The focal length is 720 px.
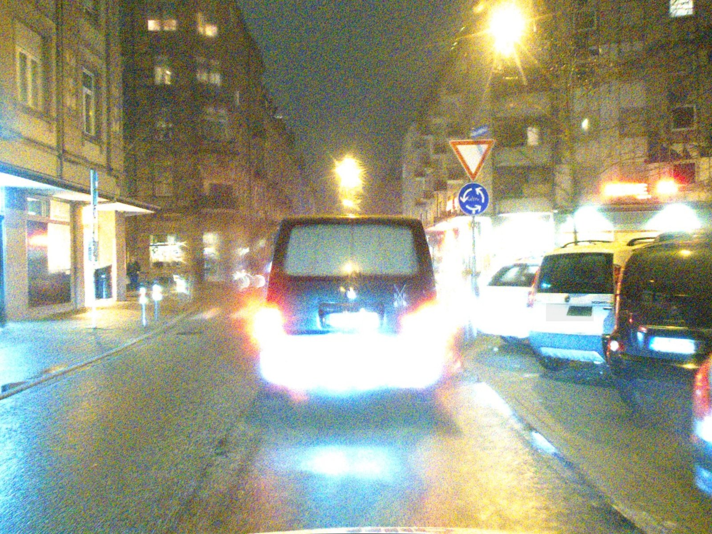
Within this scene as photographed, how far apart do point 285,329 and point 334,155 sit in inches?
65.6

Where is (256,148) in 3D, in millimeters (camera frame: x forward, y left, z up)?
(63122, 8693, 9934)

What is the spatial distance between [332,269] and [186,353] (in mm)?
5491

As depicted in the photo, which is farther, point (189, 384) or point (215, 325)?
point (215, 325)

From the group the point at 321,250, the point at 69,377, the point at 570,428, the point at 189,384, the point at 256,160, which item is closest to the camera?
the point at 570,428

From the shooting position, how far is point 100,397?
8.07 m

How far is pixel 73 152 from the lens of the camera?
2043 cm

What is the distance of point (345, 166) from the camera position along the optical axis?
23.2ft

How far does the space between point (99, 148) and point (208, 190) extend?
81.3ft

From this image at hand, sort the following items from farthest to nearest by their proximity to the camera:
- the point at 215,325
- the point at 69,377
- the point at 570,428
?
1. the point at 215,325
2. the point at 69,377
3. the point at 570,428

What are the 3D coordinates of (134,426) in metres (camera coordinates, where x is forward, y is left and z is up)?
(6.62, 2.03, -1.39)

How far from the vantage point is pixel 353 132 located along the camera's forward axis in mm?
6952

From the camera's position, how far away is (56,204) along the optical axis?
2039 cm

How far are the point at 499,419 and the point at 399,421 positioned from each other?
1.00 metres

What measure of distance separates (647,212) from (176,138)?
29.0 metres

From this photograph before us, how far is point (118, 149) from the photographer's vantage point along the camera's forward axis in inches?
968

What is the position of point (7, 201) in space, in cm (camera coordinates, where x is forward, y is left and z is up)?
(1664, 804, 143)

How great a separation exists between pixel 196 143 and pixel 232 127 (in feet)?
9.81

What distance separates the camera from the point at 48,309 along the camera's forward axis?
18693mm

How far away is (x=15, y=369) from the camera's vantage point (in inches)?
400

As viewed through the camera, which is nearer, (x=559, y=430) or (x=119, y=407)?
(x=559, y=430)

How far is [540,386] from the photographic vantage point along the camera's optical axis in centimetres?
866

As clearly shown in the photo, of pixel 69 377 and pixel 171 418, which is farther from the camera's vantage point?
pixel 69 377
